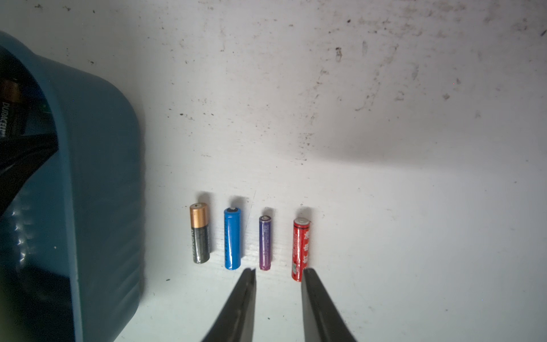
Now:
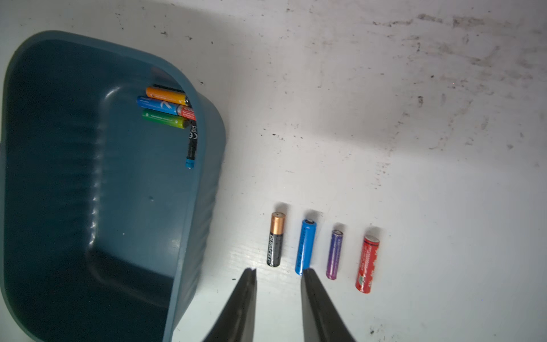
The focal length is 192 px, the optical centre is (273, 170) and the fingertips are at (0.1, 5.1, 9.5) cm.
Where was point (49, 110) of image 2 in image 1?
out of view
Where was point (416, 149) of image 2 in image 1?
[340, 113]
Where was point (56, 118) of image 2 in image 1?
out of view
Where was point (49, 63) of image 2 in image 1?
out of view
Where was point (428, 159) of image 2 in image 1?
[356, 123]
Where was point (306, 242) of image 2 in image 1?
[230, 232]
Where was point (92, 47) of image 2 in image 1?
out of view
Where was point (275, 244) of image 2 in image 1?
[197, 238]
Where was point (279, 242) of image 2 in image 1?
[201, 235]
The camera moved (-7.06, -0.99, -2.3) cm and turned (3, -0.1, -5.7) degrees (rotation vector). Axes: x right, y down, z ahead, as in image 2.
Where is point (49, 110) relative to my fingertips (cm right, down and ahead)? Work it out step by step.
Match in image 1: out of view, so can't triangulate
Estimated depth ≈ 15.8 cm
Right of the camera ≈ -18.4 cm
Down from the camera ≈ -4.6 cm
Offset = (right, down, depth) − fingertips = (-18.4, -4.6, 15.8) − (0.1, 5.1, 9.5) = (-18.5, -9.7, 6.3) cm
Between the fingers? no
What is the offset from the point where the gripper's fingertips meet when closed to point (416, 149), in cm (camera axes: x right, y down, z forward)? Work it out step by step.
Match in image 1: (340, 113)
Lens distortion: small
With the camera's turn undone = (340, 113) rotated by (-3, 0.1, 5.7) degrees = (344, 131)
Disparity in x = 344 − 416 = -72 px
Pixels from centre = 344 − 273 = 71 px
Depth = (focal length × move right − pixels from centre × move ahead) ÷ disparity = (192 × (-7.06) − 71 × (-2.3)) ÷ (-72) = (-1355.52 − (-163.3)) ÷ (-72) = -1192.22 ÷ (-72) = 16.6 cm
Right of the camera = (x − centre x) × depth ÷ focal length = (416 − 273) × 16.6 ÷ 192 = 12.4 cm
Down from the camera = (y − centre y) × depth ÷ focal length = (149 − 170) × 16.6 ÷ 192 = -1.8 cm
Offset = (right, down, depth) − fingertips = (12.4, -1.8, 16.6) − (0.1, 5.1, 9.5) = (12.3, -6.9, 7.1) cm
Between the fingers? no
